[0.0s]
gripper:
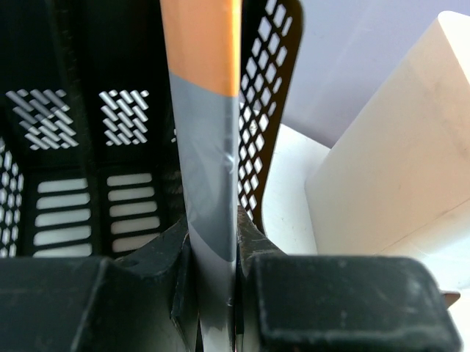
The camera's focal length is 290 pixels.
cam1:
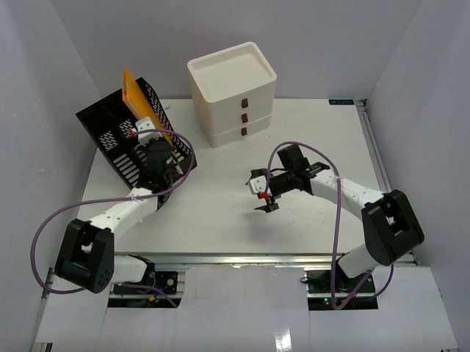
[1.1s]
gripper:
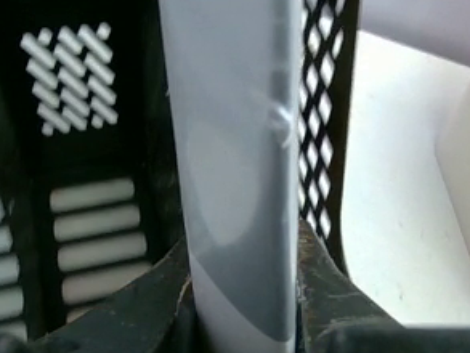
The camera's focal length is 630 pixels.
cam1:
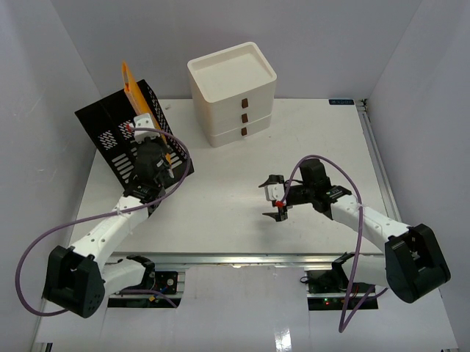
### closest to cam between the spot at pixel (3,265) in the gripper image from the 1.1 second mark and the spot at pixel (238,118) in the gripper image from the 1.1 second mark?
the spot at pixel (238,118) in the gripper image from the 1.1 second mark

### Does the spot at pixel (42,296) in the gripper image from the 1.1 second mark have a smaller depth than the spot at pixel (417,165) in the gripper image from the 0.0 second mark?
nope

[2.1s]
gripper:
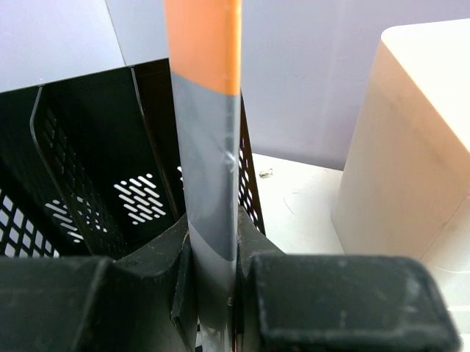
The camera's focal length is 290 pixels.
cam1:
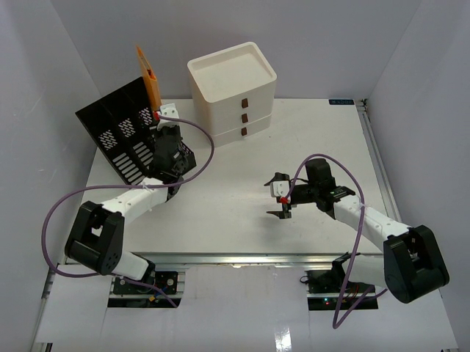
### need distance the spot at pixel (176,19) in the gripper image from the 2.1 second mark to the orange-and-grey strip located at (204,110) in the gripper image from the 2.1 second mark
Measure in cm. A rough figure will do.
2 cm

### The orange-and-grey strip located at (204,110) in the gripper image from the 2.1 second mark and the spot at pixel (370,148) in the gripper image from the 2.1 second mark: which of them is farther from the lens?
the spot at pixel (370,148) in the gripper image from the 2.1 second mark

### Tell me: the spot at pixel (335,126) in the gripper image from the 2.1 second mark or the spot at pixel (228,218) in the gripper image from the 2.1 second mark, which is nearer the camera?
the spot at pixel (228,218) in the gripper image from the 2.1 second mark

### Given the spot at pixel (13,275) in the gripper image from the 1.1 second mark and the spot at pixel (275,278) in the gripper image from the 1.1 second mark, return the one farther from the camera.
the spot at pixel (13,275) in the gripper image from the 1.1 second mark

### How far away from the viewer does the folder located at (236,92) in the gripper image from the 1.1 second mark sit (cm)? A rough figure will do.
7 cm

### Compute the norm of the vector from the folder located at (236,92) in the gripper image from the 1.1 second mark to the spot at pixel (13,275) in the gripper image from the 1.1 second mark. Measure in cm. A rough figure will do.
38 cm

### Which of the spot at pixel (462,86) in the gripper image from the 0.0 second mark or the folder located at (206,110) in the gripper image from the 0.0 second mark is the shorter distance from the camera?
the folder located at (206,110) in the gripper image from the 0.0 second mark

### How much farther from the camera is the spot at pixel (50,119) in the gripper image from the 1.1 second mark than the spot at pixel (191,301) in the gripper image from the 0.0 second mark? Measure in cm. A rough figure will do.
34 cm

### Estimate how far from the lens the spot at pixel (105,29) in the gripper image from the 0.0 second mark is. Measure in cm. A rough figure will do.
25 cm

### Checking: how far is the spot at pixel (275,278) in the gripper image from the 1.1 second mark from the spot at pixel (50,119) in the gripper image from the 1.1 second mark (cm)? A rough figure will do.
35 cm

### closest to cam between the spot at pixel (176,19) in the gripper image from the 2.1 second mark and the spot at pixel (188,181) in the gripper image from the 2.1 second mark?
the spot at pixel (176,19) in the gripper image from the 2.1 second mark

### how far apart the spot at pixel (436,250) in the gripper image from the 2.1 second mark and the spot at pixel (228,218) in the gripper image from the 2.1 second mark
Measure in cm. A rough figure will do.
22 cm

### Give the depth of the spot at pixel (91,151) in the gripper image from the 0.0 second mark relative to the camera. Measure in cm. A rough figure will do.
35 cm

